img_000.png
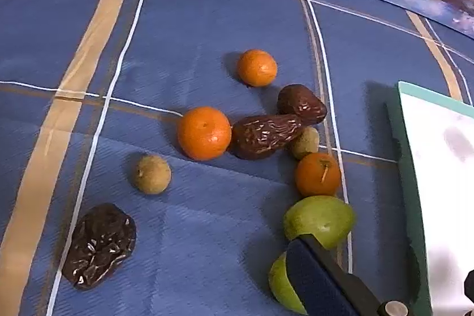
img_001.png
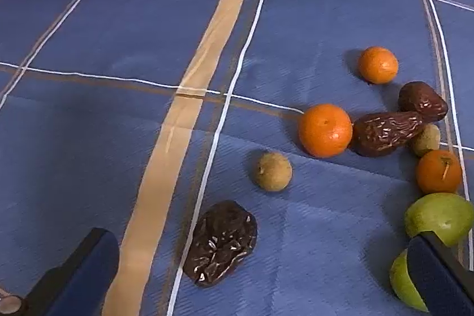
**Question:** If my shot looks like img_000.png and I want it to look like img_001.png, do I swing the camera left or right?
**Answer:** Left

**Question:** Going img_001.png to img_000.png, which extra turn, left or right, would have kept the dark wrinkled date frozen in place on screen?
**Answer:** Left

